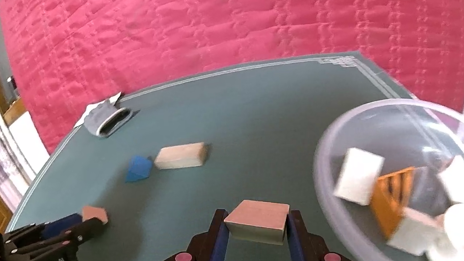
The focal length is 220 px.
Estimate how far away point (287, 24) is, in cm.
45.4
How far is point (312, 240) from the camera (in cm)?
8.9
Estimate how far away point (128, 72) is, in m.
0.50
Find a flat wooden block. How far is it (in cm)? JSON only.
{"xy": [257, 220], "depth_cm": 11.1}
